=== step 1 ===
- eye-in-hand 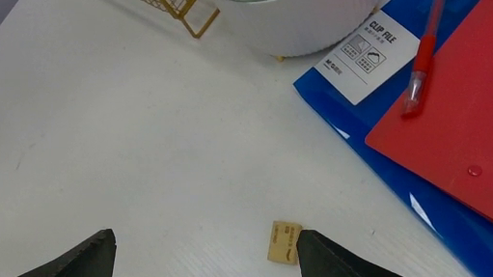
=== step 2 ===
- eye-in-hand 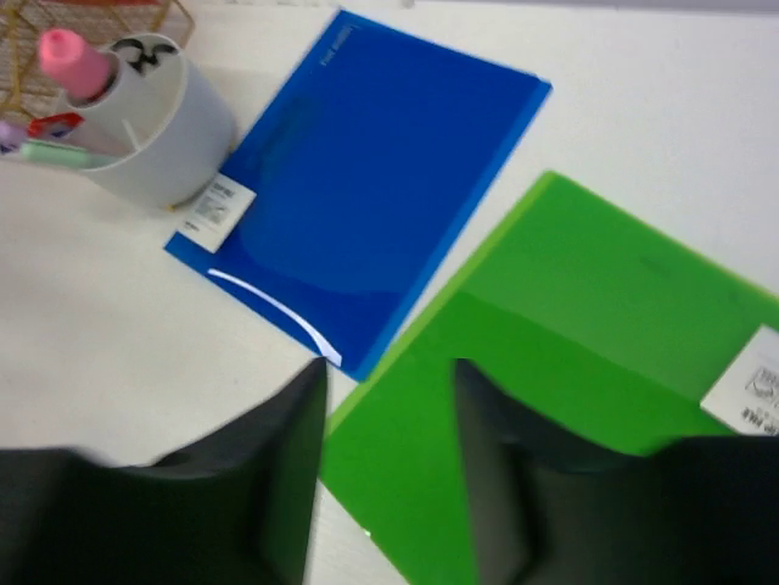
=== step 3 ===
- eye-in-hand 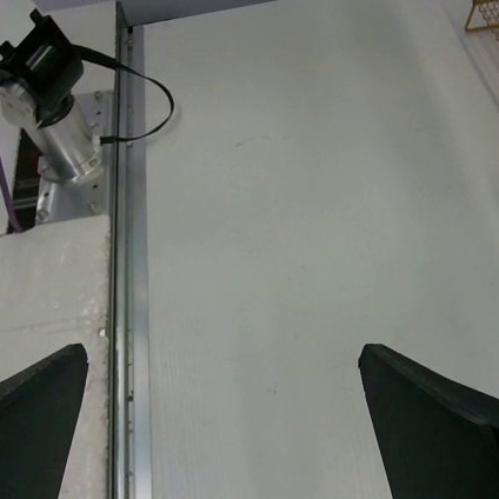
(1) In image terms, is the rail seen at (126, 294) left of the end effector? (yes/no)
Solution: yes
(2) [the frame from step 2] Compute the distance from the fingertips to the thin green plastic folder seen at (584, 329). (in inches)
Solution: ~9.9 inches
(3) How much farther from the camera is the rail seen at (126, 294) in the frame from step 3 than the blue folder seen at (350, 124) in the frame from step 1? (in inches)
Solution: 7.0 inches
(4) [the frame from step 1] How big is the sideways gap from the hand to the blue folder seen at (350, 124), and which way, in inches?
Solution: right 4.6 inches
